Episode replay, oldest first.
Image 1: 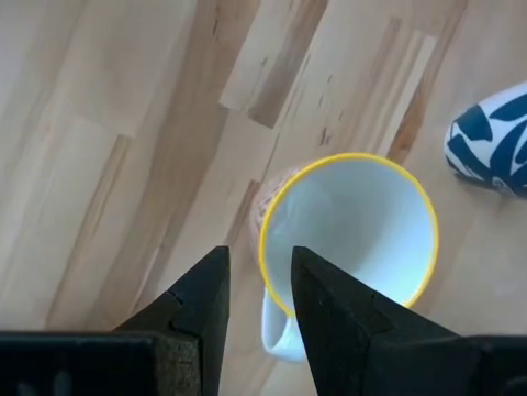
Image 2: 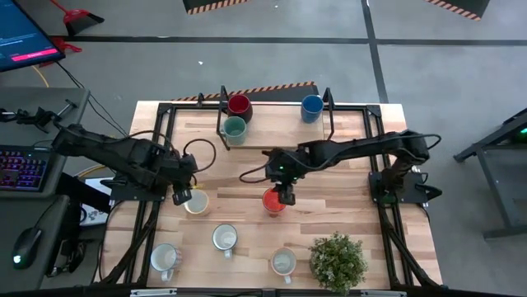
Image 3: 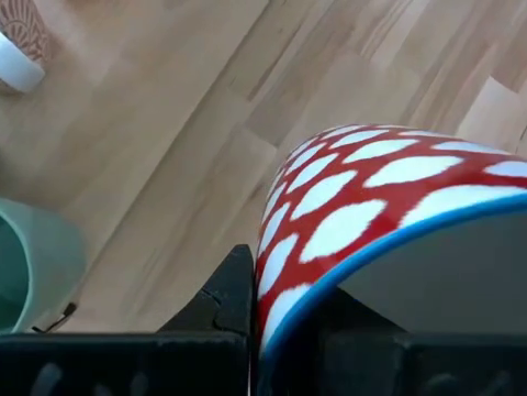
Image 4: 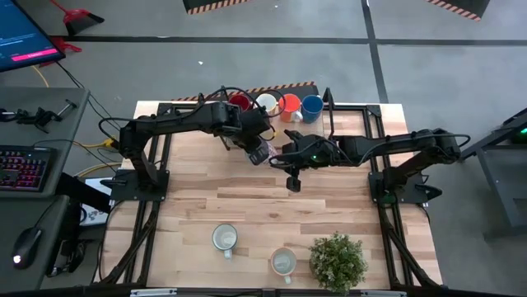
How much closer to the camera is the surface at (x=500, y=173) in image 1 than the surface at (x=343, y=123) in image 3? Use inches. 4.1 in.
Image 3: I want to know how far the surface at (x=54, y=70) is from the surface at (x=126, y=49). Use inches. 2.2 in.
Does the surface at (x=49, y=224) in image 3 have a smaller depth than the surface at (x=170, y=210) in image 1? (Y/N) Y.
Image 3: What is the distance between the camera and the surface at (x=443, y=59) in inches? 14.0 in.
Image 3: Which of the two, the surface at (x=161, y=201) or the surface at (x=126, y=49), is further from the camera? The surface at (x=161, y=201).
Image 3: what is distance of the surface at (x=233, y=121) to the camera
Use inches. 12.6 in.
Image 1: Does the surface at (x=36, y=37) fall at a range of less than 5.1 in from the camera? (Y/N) N.
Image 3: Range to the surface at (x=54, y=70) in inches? 10.0 in.
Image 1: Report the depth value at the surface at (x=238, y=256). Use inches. 10.4 in.
